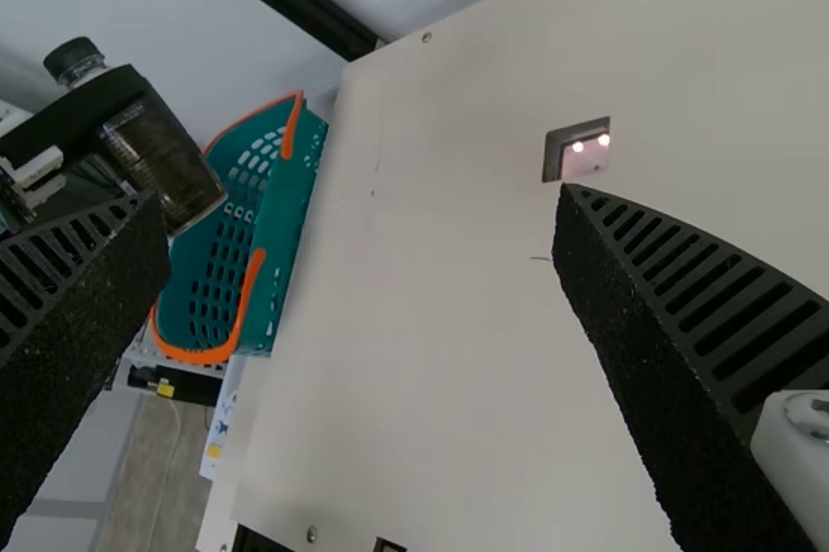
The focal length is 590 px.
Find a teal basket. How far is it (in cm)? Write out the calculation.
Position in the image: (218, 309)
Endpoints: (204, 364), (268, 106)
Size in the image = √((268 − 204)² + (364 − 106)²) = 266 px
Real size ≈ 38.3 cm
Depth = focal length × real size ÷ size in the image = 590 × 38.3 ÷ 266 = 85.0 cm
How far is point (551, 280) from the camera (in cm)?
47.5
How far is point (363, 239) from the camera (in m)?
0.669
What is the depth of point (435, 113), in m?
0.659
